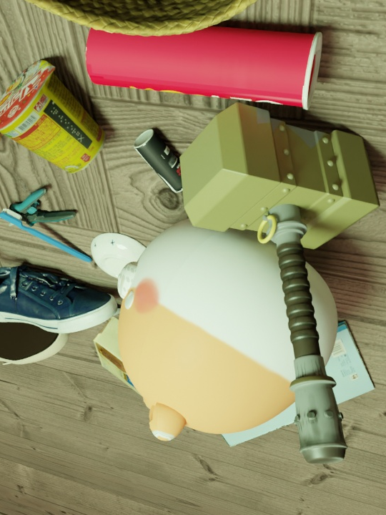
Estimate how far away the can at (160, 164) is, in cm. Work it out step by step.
Edges: (136, 137), (182, 189)
Actual size across the line of sight ≈ 8.4 cm
Size in the image = √((182 − 136)² + (189 − 137)²) = 69 px
Focal length ≈ 660 px
Depth = focal length × actual size ÷ size in the image = 660 × 8.4 ÷ 69 = 80.3 cm
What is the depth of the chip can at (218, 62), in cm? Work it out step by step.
Edges: (86, 56), (318, 70)
Actual size across the line of sight ≈ 22.9 cm
Size in the image = √((318 − 86)² + (70 − 56)²) = 232 px
Depth = focal length × actual size ÷ size in the image = 660 × 22.9 ÷ 232 = 65.1 cm
